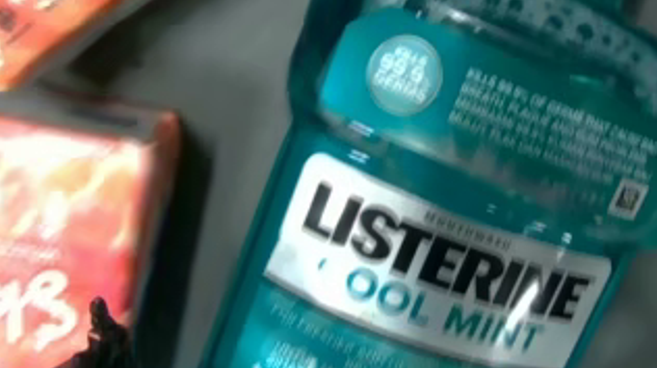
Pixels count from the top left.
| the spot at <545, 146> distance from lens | 10.0 cm |
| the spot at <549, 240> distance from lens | 10.8 cm |
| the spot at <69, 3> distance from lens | 11.3 cm |
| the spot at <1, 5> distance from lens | 11.4 cm |
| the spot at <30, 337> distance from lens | 13.1 cm |
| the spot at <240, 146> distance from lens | 14.8 cm |
